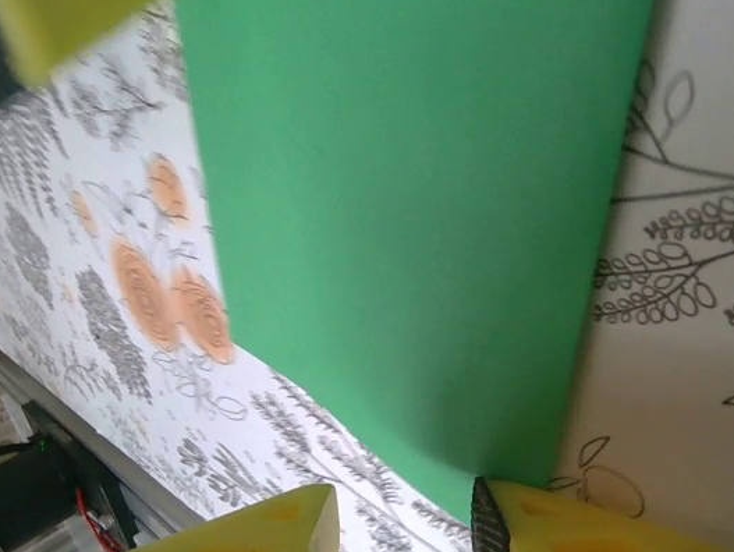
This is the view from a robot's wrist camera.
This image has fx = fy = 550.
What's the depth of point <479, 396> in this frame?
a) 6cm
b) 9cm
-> b) 9cm
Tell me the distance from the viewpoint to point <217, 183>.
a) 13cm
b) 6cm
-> a) 13cm
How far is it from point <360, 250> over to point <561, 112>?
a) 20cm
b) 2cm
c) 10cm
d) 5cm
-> d) 5cm
